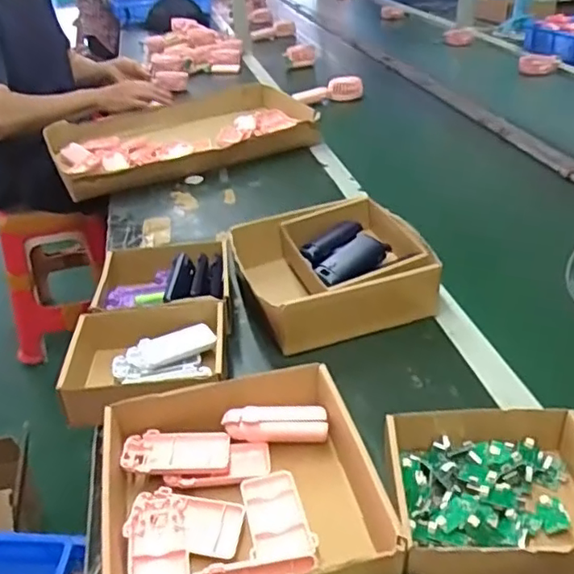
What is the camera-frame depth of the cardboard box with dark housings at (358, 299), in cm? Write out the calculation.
Opposite edges: (251, 296), (430, 246)
Actual size across the line of sight ≈ 24.1 cm
Size in the image = sqrt((430 - 251)^2 + (296 - 246)^2) = 186 px
Focal length ≈ 610 px
Depth = focal length * actual size / size in the image = 610 * 24.1 / 186 = 79.0 cm
